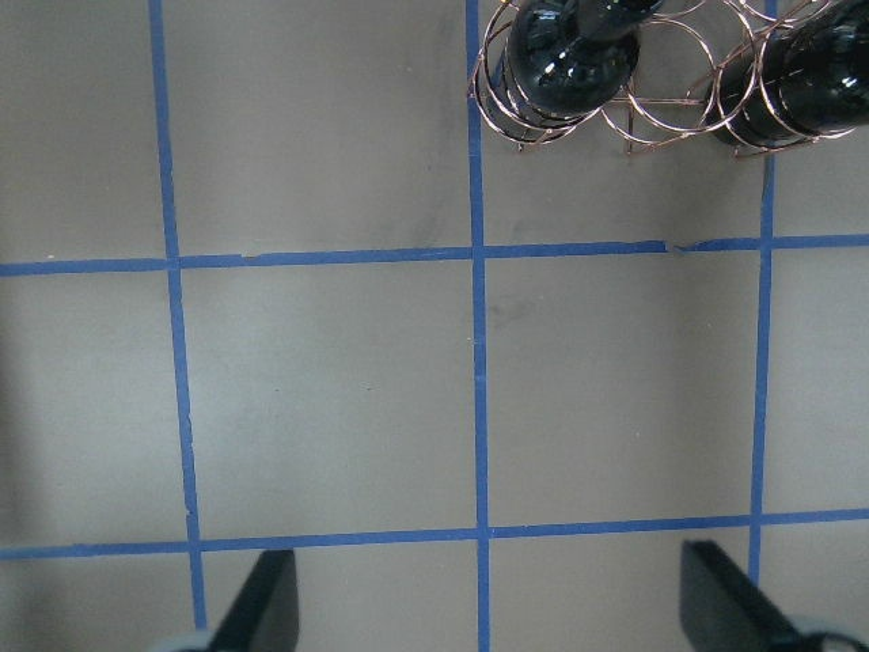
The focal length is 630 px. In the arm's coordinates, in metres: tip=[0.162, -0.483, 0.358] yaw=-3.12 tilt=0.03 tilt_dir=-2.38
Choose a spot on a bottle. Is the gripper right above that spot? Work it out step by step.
Bottle: at (816, 61)
Spot straight below the gripper: (443, 365)
Error right in the picture: about 0.212 m
Error up in the picture: about 0.191 m
Picture right, in the arm's axes = (cos(yaw), sin(yaw)) = (cos(-3.12), sin(-3.12)) = (-1.000, -0.022)
Picture up, in the arm's axes = (-sin(yaw), cos(yaw)) = (0.022, -1.000)
Move = error right * picture right + error up * picture up = 0.212 * (-1.000, -0.022) + 0.191 * (0.022, -1.000) = (-0.208, -0.196) m
Goal = tip + move = (0.162, -0.483) + (-0.208, -0.196) = (-0.046, -0.679) m
Distance to move = sqrt((-0.208)^2 + (-0.196)^2) = 0.286 m
Lined up (within 0.02 m)? 0.286 >= 0.02, so no
